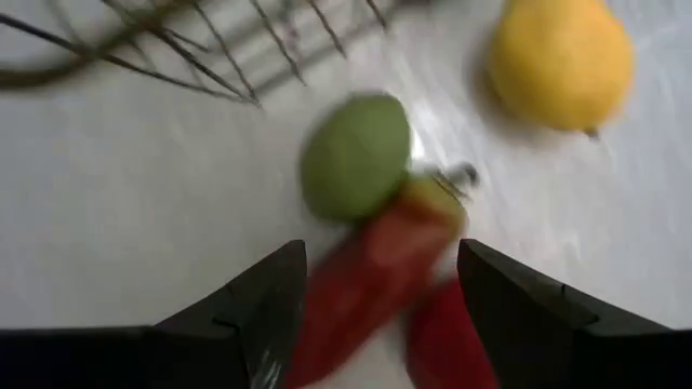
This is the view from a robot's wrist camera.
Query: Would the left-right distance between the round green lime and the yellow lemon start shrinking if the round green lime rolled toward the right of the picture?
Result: Yes.
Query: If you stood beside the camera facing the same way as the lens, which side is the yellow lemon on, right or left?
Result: Right.
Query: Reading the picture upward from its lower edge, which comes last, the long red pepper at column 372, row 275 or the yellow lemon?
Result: The yellow lemon.
